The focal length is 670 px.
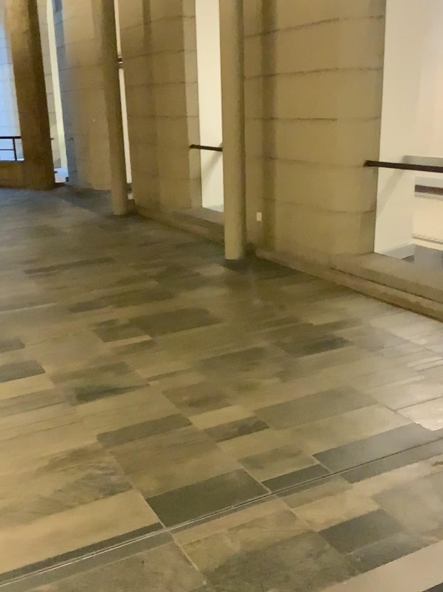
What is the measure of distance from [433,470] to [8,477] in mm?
1755

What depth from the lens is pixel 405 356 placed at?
3970 mm

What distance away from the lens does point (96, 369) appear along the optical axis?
12.8ft

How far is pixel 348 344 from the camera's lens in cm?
421

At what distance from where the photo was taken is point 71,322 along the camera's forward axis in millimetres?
4732

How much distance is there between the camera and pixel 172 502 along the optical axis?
2.59 meters

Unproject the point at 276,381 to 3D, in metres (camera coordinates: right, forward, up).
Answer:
(0.30, 3.68, -0.47)

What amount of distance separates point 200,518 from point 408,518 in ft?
2.50

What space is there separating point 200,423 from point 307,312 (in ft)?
5.94

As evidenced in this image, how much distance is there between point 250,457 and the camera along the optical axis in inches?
114

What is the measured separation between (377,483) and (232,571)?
2.54 ft

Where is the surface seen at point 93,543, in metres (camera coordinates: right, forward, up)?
(-0.45, 2.34, -0.87)

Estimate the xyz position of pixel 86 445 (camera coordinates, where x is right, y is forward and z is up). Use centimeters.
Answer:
(-61, 303, -68)

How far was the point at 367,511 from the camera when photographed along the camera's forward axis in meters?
2.49

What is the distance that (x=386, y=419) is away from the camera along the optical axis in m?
3.21

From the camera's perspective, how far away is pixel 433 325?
14.7 feet
